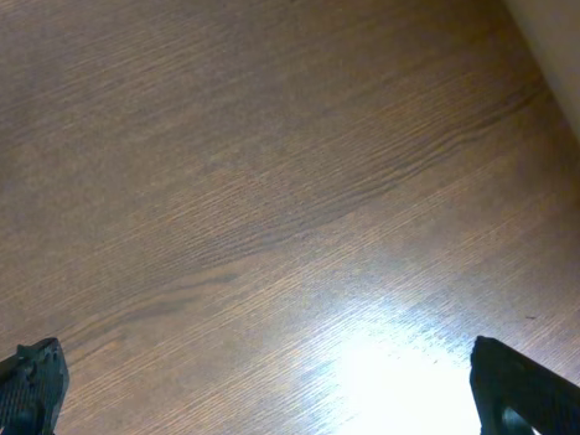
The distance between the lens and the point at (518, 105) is 42 centimetres.
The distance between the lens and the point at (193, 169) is 33 centimetres.
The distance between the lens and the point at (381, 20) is 39 centimetres.
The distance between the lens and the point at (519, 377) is 8 centimetres.
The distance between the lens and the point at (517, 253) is 40 centimetres.
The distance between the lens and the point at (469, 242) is 39 centimetres.
